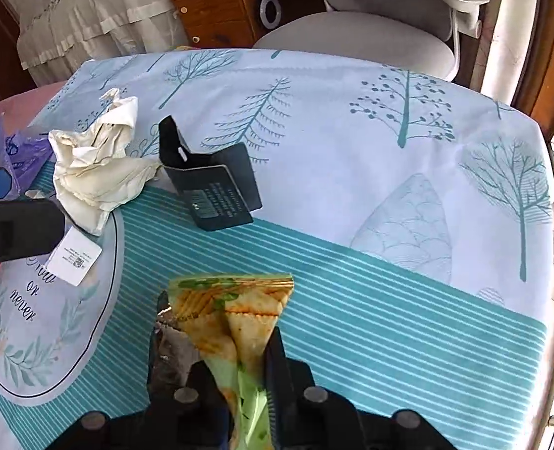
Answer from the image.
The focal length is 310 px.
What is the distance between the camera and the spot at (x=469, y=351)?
121 millimetres
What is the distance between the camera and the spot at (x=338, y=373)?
128 millimetres
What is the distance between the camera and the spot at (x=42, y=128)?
342 millimetres
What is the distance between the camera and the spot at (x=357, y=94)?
230 millimetres
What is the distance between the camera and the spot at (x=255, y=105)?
242 millimetres
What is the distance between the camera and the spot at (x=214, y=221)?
176 millimetres
